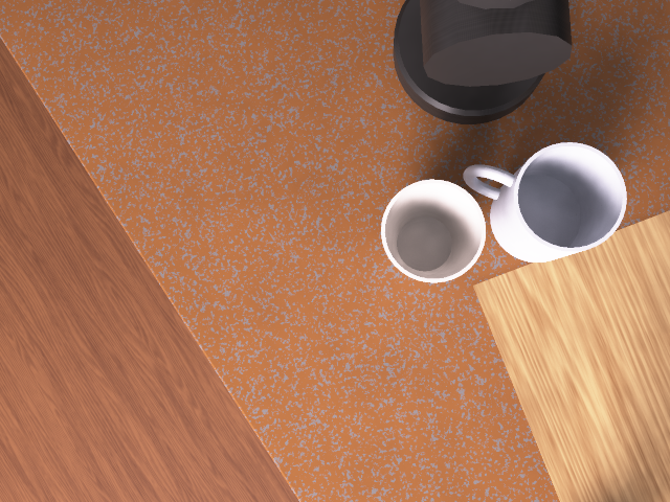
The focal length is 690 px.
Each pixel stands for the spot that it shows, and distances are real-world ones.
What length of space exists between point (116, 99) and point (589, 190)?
445 mm

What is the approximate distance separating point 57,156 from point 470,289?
1179mm

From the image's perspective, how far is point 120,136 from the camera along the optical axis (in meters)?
0.66

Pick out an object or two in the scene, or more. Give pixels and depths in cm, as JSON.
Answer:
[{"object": "cup", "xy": [433, 231], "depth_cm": 62.8}, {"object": "mug", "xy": [554, 202], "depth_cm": 62.3}]

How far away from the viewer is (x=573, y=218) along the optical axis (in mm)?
620

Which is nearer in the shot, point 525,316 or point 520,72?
point 520,72

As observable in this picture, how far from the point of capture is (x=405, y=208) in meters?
0.58

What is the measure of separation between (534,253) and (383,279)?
13.8 cm

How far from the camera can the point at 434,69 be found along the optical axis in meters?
0.52

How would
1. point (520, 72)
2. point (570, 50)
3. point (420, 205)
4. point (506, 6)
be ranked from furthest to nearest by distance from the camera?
point (420, 205), point (520, 72), point (570, 50), point (506, 6)

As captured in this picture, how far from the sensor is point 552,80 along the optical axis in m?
0.64

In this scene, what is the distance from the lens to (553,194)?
623 mm

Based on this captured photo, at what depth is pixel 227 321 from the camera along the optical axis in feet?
2.08

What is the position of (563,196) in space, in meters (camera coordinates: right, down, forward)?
(0.208, -0.050, 0.623)

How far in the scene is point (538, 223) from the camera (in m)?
0.62

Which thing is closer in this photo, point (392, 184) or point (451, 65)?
point (451, 65)

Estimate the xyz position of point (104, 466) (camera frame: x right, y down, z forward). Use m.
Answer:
(-0.486, 0.455, 1.443)

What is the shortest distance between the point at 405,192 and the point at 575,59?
0.782 feet
